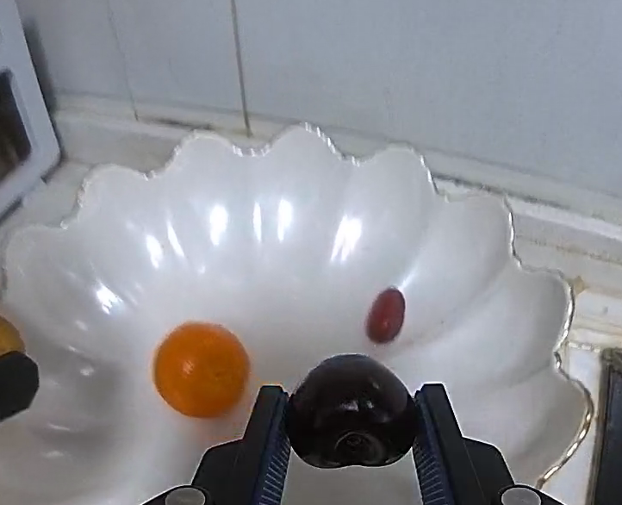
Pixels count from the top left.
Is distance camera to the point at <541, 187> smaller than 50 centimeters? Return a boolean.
true
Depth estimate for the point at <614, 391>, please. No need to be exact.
approximately 24 centimeters
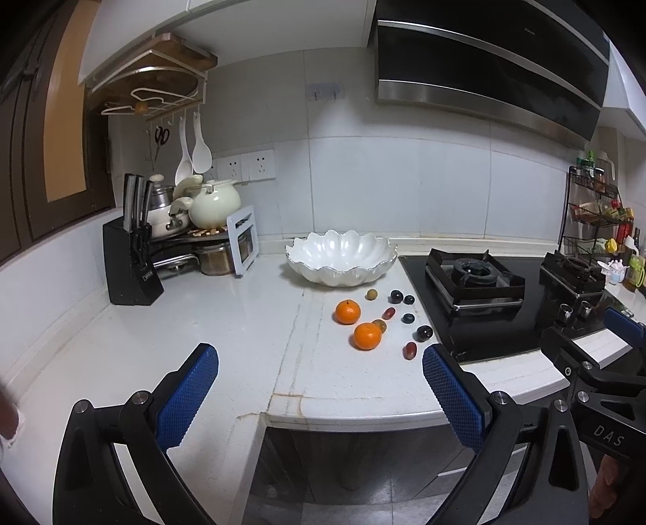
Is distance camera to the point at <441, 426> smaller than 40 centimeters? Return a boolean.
true
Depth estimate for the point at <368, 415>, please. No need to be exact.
approximately 27 centimeters
